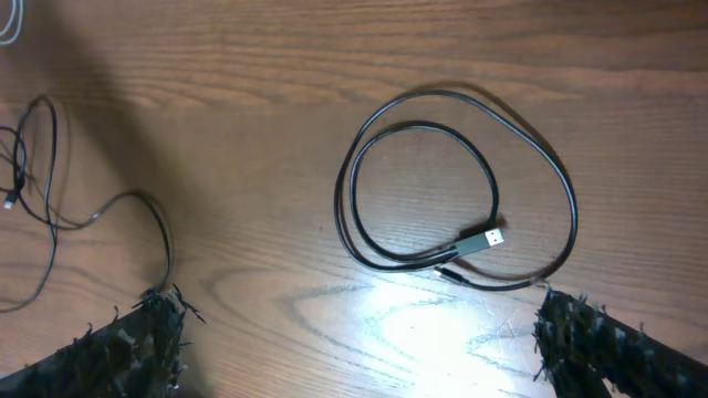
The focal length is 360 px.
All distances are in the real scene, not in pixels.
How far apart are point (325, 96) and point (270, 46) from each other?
85mm

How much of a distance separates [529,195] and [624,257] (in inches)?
3.33

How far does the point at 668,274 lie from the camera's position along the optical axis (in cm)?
27.2

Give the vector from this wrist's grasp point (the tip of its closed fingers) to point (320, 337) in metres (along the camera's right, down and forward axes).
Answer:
(-0.032, 0.117, 0.291)

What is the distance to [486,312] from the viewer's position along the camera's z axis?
1.056ft

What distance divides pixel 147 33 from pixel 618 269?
553 millimetres

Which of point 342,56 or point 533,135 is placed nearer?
point 533,135

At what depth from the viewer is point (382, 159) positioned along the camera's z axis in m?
0.345

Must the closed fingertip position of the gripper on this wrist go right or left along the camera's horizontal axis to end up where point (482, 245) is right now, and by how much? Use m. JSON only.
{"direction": "right", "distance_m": 0.112}

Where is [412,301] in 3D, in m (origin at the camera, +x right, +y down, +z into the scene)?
(0.059, 0.100, 0.346)

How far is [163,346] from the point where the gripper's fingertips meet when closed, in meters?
0.046

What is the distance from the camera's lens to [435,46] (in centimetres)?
31.9

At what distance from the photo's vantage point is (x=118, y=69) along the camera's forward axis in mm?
460

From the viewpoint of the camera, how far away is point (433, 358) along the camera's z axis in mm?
343

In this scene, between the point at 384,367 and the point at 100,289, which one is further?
the point at 100,289

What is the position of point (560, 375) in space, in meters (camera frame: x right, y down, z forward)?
(0.050, 0.042, 0.084)

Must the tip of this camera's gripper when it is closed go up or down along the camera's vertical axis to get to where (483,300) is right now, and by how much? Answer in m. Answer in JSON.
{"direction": "down", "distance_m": 0.058}

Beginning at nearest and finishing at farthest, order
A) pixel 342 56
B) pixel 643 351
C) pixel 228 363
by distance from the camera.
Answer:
pixel 643 351, pixel 342 56, pixel 228 363

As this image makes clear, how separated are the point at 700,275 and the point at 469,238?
0.166m

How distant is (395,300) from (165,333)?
287 mm

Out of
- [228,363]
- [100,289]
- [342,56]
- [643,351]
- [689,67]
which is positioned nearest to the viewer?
[643,351]

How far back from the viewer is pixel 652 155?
269 mm

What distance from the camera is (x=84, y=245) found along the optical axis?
0.512m

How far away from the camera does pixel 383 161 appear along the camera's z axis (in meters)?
0.345

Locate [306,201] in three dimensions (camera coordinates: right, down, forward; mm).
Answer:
(-46, 5, 377)

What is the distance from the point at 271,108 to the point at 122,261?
30.9cm

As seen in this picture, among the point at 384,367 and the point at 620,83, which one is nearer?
the point at 620,83
